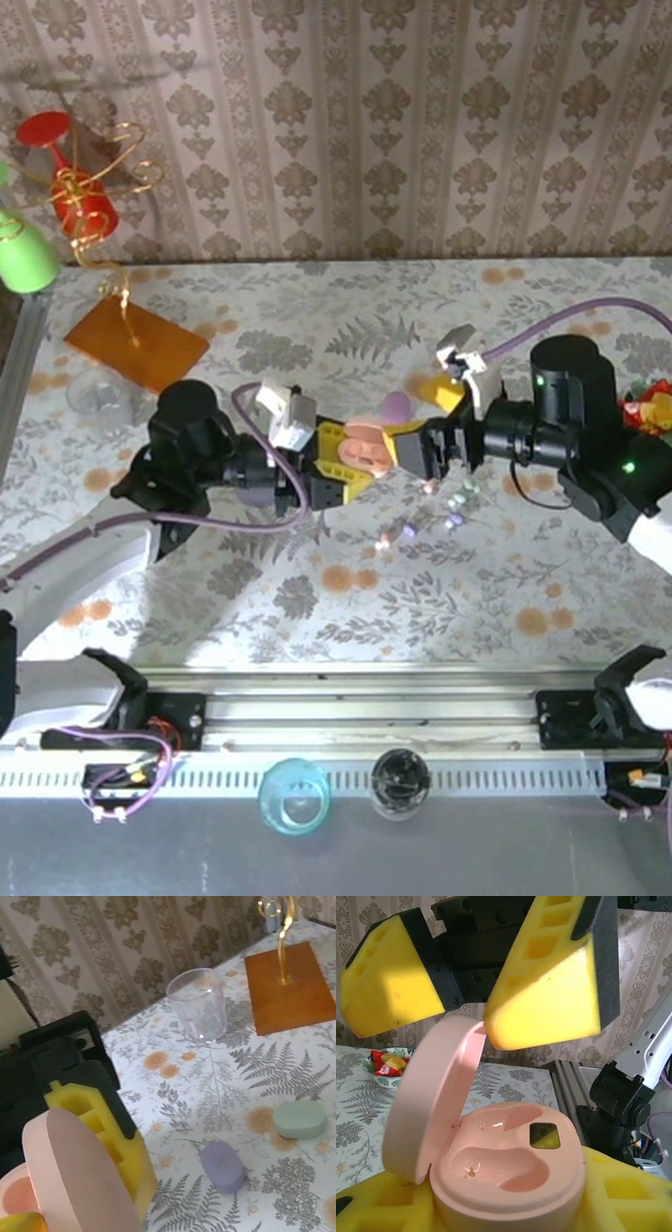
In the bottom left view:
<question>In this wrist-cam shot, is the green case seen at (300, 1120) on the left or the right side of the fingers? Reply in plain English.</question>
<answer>To center on the green case seen at (300, 1120), the arm must translate right.</answer>
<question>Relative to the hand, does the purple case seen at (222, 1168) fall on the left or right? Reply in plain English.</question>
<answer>To bring the tool in line with the purple case seen at (222, 1168), nudge it right.</answer>
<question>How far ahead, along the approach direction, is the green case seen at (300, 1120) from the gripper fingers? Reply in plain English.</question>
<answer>To be level with the green case seen at (300, 1120), the gripper must still advance 30.3cm.</answer>
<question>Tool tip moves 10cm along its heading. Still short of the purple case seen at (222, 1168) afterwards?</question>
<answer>Yes.</answer>
